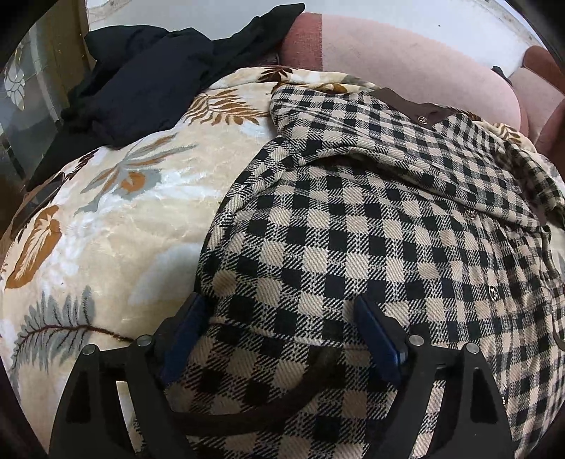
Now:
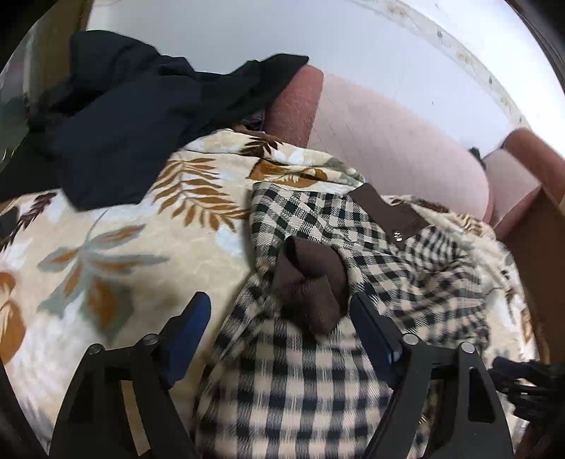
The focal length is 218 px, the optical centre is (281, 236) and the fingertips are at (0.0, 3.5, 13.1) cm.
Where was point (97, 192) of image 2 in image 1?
[133, 126]
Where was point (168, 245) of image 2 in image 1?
[198, 139]
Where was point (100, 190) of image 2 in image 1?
[136, 124]
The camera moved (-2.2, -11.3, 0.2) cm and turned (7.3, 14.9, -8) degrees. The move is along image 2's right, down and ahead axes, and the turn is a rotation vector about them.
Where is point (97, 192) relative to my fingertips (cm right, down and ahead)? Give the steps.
Match in image 1: (133, 126)
Lens distortion: too large to triangulate
Depth ≈ 19.3 cm
Right of the camera ≈ -22.7 cm
Down from the camera ≈ -5.5 cm
From the fingertips = (right, down, depth) - fingertips = (-22.7, -5.5, 19.3) - (0.0, 3.5, 13.1) = (-22.7, -9.0, 6.2) cm
Is that point where the fingertips would close? no
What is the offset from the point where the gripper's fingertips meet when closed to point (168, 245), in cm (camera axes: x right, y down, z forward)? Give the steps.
Match in image 1: (198, 139)
Lens distortion: too large to triangulate
Depth ≈ 20.5 cm
Right of the camera ≈ -11.7 cm
Down from the camera ≈ 0.9 cm
From the fingertips = (right, down, depth) - fingertips = (-11.7, 0.9, 20.5) - (0.0, 3.5, 13.1) = (-11.7, -2.6, 7.4) cm
Is that point where the fingertips would close? no
